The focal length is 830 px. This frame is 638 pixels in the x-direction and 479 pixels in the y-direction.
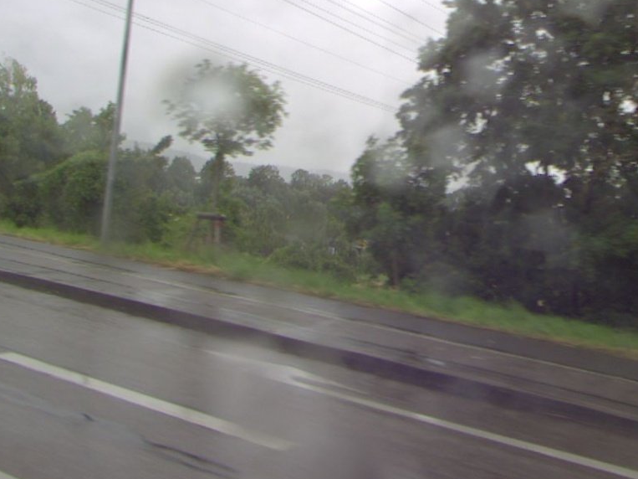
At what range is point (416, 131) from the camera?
18.5 m

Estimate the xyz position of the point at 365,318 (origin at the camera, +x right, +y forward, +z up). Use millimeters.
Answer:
(671, 11400, -1050)

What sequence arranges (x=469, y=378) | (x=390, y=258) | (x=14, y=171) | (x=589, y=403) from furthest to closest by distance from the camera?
1. (x=14, y=171)
2. (x=390, y=258)
3. (x=469, y=378)
4. (x=589, y=403)

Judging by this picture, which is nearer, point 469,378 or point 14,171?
point 469,378

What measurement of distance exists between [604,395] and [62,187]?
17.5 metres

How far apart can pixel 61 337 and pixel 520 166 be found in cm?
1242

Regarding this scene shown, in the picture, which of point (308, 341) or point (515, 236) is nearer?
point (308, 341)

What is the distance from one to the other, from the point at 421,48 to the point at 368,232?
18.0 ft

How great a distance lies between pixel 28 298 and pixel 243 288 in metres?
3.80

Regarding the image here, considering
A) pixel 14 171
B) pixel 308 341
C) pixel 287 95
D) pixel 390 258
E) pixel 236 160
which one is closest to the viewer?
pixel 308 341

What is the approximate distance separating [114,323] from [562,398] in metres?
5.19

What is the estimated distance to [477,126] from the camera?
830 inches

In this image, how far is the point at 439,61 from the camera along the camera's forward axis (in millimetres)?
18580

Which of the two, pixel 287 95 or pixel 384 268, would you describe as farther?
pixel 384 268

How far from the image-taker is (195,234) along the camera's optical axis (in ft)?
52.5

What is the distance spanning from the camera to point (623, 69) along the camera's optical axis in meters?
13.7

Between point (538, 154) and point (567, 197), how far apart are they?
5.38 meters

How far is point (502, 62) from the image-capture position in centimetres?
1620

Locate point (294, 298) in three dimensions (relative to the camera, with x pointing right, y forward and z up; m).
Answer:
(-0.34, 12.94, -0.88)

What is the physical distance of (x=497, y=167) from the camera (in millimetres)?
22469

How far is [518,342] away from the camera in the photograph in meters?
10.7

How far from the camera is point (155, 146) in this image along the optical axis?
2205cm

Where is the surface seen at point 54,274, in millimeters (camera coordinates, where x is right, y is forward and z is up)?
(-3976, 12992, -497)
